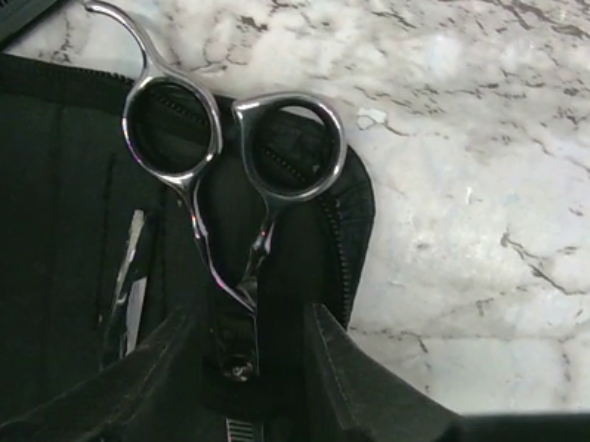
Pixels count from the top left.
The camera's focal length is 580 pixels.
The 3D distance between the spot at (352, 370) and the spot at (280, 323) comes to 7.0 centimeters.
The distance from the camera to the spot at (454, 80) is 14.7 centimeters.
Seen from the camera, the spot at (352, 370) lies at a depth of 9.5 centimeters.
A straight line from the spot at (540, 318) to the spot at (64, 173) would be 13.9 centimeters long.
